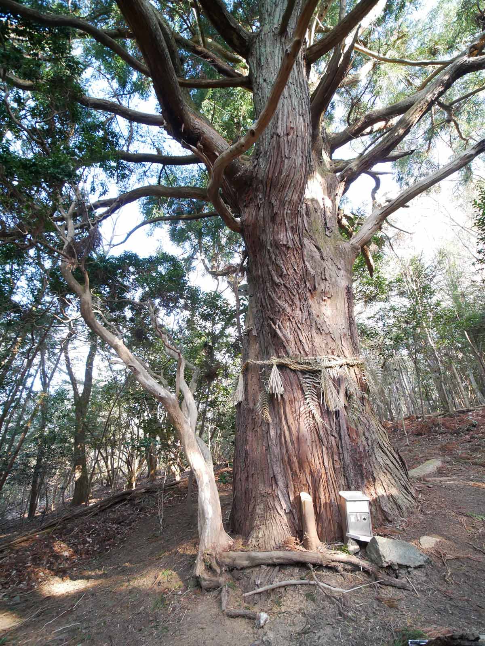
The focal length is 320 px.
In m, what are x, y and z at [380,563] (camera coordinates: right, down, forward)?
(0.77, 1.34, 1.76)

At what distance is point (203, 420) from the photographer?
5.63 m

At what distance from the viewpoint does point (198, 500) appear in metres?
2.29

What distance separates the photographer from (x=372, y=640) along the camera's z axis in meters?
1.38

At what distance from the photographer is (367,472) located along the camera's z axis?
223 centimetres

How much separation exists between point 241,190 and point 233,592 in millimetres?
3092

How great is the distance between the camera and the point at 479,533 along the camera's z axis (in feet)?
6.63

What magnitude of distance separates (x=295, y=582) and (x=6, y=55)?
4524 millimetres

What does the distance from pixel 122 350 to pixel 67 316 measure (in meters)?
1.51

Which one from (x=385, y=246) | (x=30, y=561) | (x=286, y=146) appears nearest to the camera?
(x=286, y=146)

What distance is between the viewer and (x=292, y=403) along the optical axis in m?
2.36

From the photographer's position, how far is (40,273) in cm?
466

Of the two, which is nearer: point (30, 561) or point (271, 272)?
point (271, 272)

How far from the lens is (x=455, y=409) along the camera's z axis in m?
8.73

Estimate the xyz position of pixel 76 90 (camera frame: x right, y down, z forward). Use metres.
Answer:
(-1.72, -2.42, 3.29)

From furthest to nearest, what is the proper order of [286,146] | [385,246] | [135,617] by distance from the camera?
[385,246], [286,146], [135,617]

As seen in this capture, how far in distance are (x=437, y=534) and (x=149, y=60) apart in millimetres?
3819

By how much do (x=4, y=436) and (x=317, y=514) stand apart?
6594mm

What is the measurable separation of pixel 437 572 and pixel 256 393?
152cm

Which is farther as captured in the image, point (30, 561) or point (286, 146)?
point (30, 561)

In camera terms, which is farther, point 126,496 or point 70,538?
point 126,496

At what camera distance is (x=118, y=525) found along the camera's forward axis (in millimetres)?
4371

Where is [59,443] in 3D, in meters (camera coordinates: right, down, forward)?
(-3.67, 2.41, 6.33)
